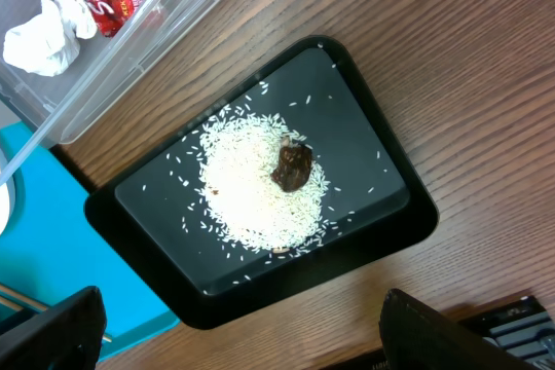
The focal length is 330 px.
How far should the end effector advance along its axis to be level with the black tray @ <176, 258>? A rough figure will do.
About 0.23 m
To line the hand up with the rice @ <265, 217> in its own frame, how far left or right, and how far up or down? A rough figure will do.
Right by 0.02 m and down by 0.10 m
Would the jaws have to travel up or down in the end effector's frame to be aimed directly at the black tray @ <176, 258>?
Down
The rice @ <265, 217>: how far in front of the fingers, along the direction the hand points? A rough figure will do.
About 0.21 m
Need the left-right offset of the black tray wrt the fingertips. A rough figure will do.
Left by 0.07 m
